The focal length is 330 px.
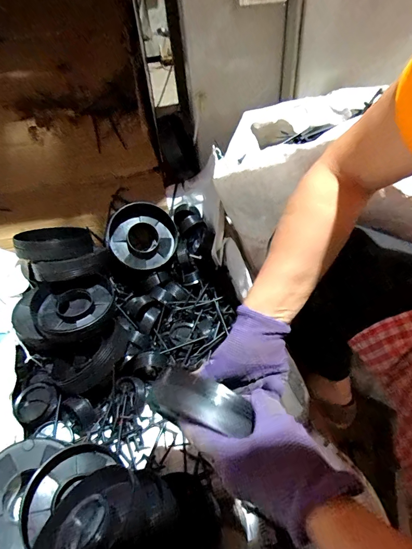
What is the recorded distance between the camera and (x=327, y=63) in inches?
24.64

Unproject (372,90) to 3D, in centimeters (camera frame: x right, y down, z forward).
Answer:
(29.3, -32.4, 58.6)

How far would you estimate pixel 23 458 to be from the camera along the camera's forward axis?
1.642 feet

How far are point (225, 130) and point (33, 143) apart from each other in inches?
19.81

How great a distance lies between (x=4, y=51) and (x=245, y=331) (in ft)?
3.484

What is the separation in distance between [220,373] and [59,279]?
43.4cm

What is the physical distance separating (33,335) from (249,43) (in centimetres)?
76.5

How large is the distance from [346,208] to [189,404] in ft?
0.816

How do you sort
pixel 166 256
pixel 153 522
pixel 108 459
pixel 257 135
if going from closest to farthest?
pixel 153 522 < pixel 108 459 < pixel 257 135 < pixel 166 256

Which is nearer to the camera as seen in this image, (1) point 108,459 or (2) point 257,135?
(1) point 108,459

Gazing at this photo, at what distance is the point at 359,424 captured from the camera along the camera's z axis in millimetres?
650

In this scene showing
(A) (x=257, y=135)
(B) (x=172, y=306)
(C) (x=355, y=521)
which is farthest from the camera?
(B) (x=172, y=306)

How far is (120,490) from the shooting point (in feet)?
1.537

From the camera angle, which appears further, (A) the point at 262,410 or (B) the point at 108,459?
(B) the point at 108,459

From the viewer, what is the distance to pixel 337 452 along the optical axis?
1.389ft

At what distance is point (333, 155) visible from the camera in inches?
13.16

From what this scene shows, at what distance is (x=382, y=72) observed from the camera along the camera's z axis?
644 mm

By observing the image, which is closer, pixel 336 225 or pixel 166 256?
pixel 336 225

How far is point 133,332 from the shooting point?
663 mm

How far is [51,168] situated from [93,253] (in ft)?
0.988

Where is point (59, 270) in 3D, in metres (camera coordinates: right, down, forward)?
(-0.286, -0.008, 0.648)

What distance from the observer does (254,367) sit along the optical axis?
0.369 metres

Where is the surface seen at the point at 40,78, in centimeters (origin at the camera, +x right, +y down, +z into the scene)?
(-43.3, -51.3, 86.7)
